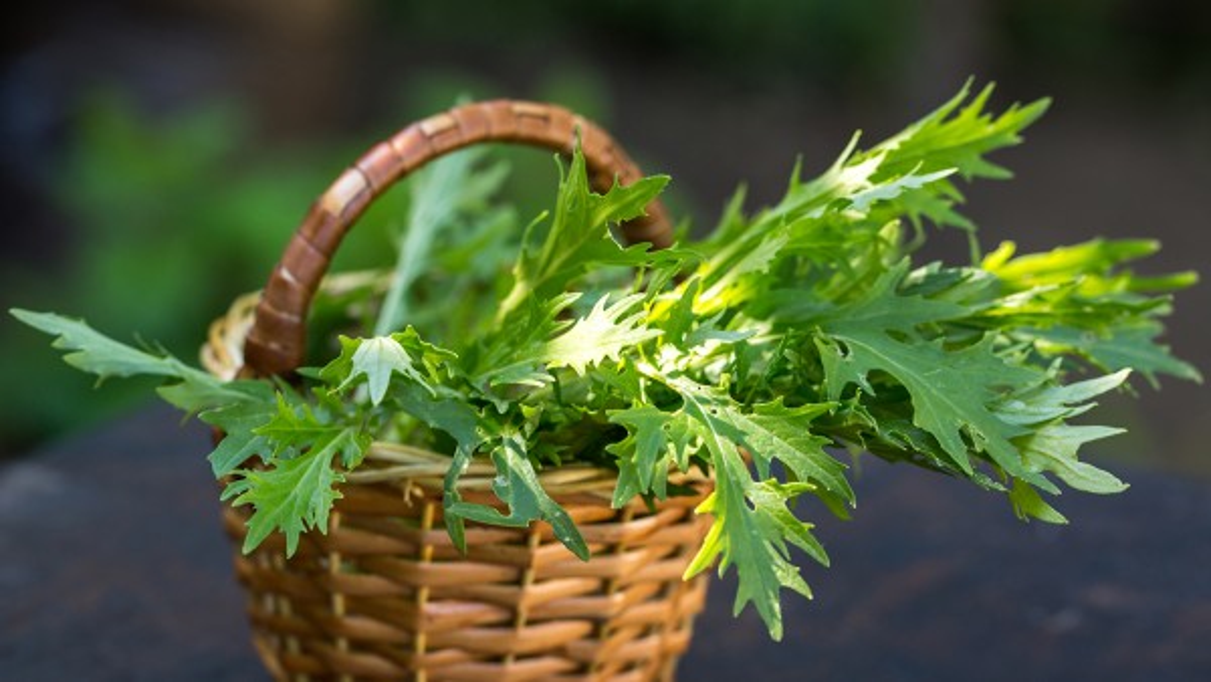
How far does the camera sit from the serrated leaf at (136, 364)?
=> It's about 95.8 cm away.
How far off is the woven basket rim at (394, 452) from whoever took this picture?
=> It's about 92.0 cm away.
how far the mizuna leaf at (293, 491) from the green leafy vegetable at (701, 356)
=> I'd say 16.2 cm.
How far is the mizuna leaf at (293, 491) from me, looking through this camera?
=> Roughly 88.7 cm.
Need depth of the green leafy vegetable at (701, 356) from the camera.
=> It's 93.3 cm away.
